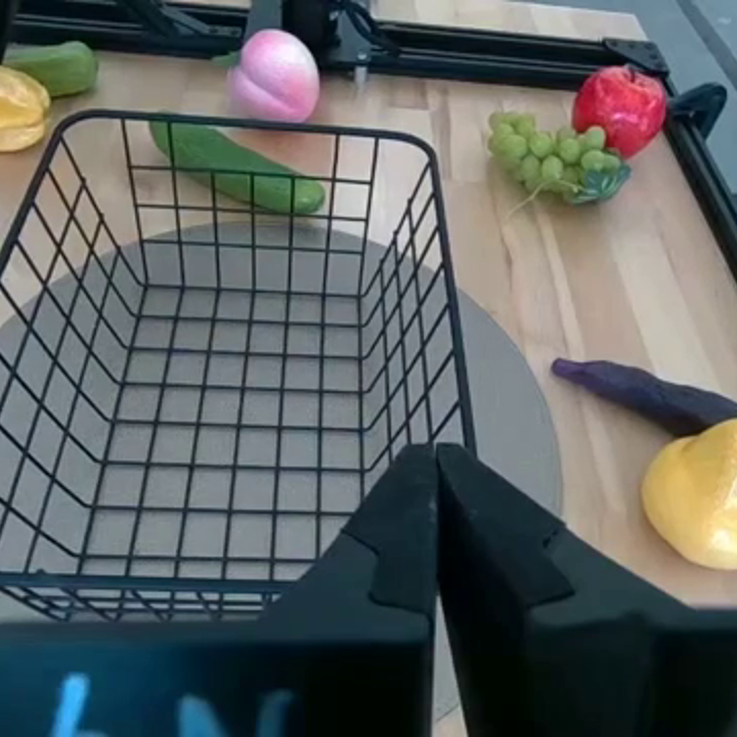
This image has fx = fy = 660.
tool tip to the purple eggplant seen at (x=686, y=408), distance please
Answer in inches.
15
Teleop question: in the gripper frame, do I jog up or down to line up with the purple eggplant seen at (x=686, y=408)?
down
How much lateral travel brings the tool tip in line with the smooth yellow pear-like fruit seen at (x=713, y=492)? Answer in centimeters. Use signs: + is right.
+18
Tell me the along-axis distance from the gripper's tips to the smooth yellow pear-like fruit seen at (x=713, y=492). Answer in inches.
8
